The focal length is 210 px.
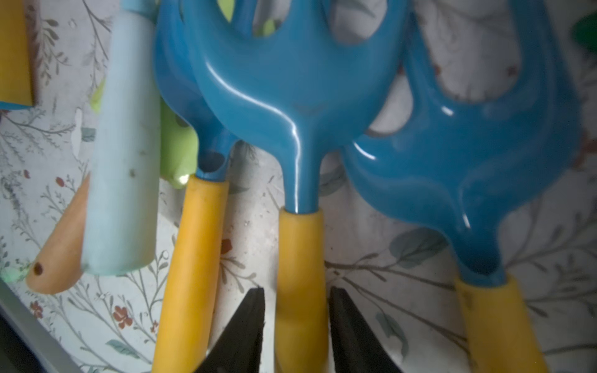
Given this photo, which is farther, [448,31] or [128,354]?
[128,354]

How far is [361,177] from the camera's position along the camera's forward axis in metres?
0.09

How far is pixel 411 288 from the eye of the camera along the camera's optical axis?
9.1 cm

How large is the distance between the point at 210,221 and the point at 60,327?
0.590 feet

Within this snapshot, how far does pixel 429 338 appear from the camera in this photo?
91mm

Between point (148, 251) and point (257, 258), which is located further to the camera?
point (257, 258)

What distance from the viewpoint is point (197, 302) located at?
98 mm

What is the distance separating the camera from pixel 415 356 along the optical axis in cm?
9.3

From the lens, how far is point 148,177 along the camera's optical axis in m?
0.09

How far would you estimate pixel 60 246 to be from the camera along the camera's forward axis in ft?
0.37

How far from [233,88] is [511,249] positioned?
0.387ft

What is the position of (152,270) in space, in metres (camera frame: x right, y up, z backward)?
(-0.090, -0.052, -0.130)

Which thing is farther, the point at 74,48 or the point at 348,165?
the point at 74,48

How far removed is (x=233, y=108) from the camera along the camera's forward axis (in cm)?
7.3

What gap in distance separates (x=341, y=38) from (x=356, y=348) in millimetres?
107

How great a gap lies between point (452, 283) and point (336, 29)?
0.11 metres

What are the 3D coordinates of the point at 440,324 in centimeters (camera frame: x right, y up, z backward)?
(6.2, -5.7, -8.9)

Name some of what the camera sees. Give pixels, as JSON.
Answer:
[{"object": "blue rake", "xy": [300, 106]}]
